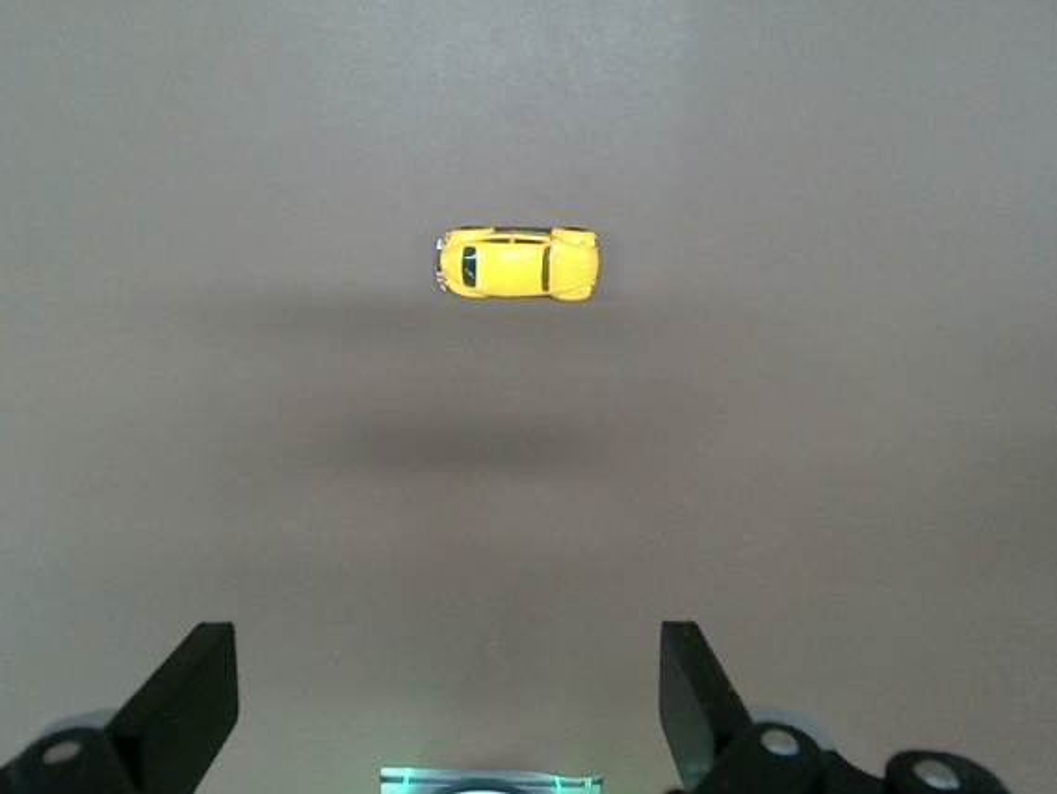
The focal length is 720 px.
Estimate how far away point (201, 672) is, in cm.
13.3
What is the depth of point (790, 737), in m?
0.10
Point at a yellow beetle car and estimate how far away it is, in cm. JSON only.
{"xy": [483, 261], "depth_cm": 46.4}
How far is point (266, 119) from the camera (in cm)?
46.7
